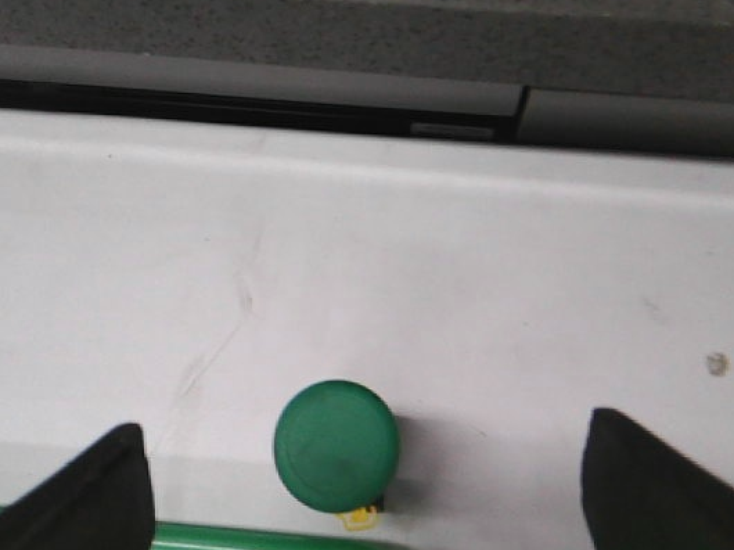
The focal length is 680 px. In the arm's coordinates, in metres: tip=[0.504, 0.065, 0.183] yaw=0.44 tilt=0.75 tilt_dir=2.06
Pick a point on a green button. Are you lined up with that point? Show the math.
Green button: pixel (335, 439)
Where the gripper would land if lowered vertically: (397, 523)
Error right in the picture ≈ -0.015 m
Error up in the picture ≈ 0.019 m
Picture right, in the arm's axes = (cos(yaw), sin(yaw)) = (cos(0.44), sin(0.44)) = (0.905, 0.426)
Picture up, in the arm's axes = (-sin(yaw), cos(yaw)) = (-0.426, 0.905)
Move = error right · picture right + error up · picture up = -0.015 · (0.905, 0.426) + 0.019 · (-0.426, 0.905) = (-0.022, 0.011) m
Goal = tip + move = (0.504, 0.065) + (-0.022, 0.011) = (0.482, 0.076) m
Length of the move = √((-0.022)² + 0.011²) = 0.025 m
Lined up (within 0.02 m)? 0.025 ≥ 0.02, so no
